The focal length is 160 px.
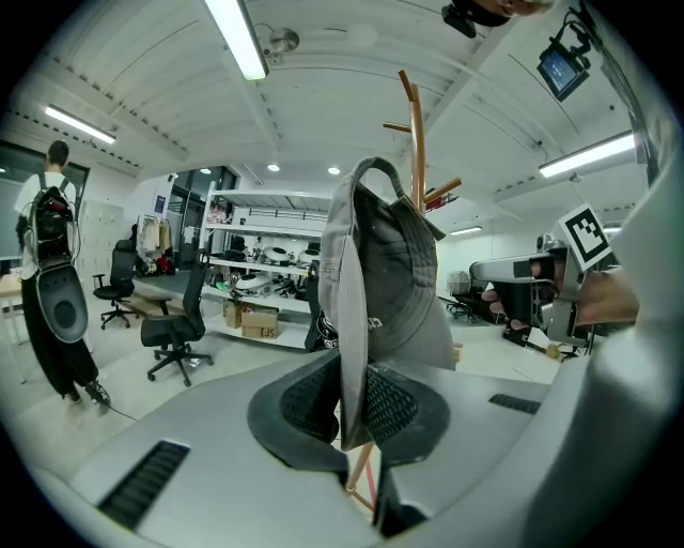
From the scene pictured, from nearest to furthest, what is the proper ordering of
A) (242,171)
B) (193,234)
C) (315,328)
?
(315,328), (193,234), (242,171)

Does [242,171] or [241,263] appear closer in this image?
[241,263]

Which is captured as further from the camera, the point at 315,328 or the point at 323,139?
the point at 323,139

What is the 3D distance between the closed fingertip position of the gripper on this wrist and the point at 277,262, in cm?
196.6

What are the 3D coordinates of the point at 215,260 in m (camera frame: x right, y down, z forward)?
(-1.472, -0.135, 1.628)

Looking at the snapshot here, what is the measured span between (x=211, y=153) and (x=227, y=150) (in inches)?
14.45

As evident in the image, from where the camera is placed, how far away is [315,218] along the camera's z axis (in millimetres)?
6918

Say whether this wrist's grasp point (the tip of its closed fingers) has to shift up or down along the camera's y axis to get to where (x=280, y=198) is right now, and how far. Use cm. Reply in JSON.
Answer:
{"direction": "up", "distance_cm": 95.8}

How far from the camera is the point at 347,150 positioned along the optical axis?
2166 mm

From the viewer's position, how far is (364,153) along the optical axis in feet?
7.218

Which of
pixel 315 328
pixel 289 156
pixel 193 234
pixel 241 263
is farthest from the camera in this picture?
pixel 193 234

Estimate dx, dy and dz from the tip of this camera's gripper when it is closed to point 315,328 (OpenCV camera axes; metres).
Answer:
(-0.208, 0.403, 1.158)

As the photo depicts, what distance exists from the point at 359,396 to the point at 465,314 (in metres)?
4.816

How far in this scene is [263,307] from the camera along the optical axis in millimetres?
1851

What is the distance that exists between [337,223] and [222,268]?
2.370 m

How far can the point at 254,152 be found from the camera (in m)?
2.126

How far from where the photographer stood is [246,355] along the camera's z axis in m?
1.611

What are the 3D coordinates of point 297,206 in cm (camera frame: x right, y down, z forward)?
(-58.9, -91.1, 210.0)

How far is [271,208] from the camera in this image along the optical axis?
2239mm

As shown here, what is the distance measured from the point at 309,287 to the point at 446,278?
573.6cm

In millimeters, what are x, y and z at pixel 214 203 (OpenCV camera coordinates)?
(-1579, -855, 1637)

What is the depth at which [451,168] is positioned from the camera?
205.1 centimetres

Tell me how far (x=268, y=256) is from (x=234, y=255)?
447mm

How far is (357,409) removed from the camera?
8.8 cm

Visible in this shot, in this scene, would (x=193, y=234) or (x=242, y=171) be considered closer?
(x=193, y=234)

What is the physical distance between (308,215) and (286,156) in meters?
5.013

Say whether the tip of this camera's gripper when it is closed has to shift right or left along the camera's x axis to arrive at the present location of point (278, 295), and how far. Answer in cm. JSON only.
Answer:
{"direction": "left", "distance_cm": 78.6}
